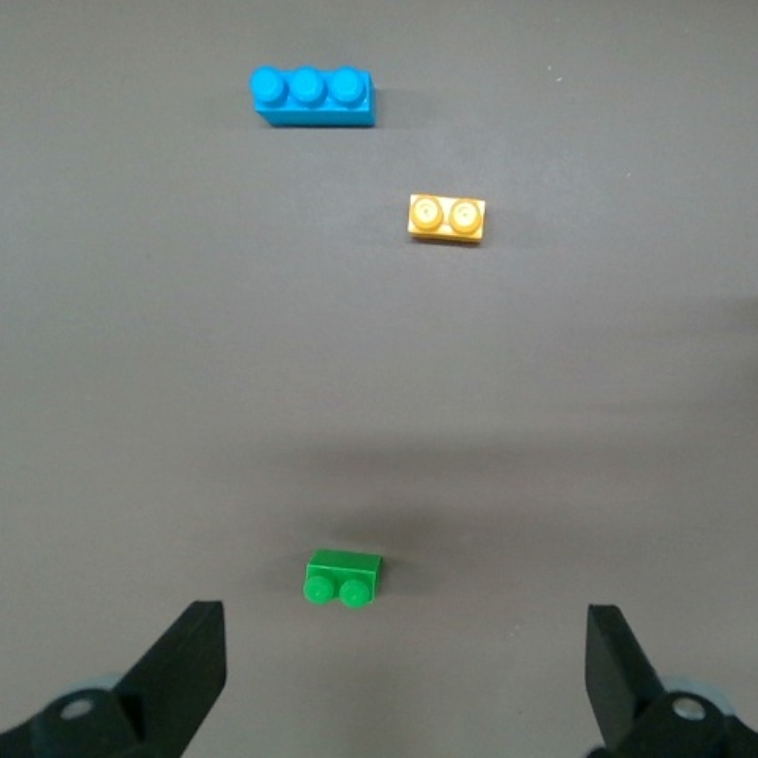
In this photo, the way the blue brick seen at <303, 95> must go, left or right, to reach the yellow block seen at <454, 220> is right.
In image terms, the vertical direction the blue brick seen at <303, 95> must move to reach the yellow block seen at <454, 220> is down.
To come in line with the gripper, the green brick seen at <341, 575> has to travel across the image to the right.
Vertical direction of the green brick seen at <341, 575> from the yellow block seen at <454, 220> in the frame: down
